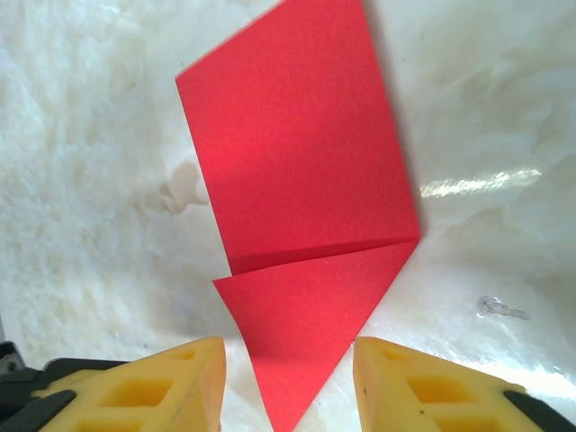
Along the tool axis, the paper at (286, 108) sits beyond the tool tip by 3 in.
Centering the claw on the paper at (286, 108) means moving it 0 in to the left and 2 in up.
